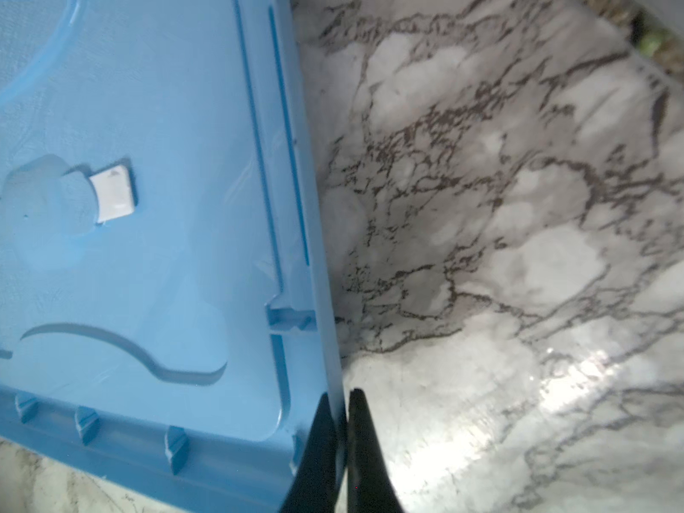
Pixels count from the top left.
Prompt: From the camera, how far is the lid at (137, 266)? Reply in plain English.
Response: It's about 12.2 cm away.

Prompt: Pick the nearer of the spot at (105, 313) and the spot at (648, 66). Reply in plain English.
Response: The spot at (648, 66) is nearer.

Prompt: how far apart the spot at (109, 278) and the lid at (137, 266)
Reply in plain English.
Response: It's about 2.1 cm.

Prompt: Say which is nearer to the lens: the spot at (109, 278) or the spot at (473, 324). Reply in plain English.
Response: The spot at (473, 324) is closest.

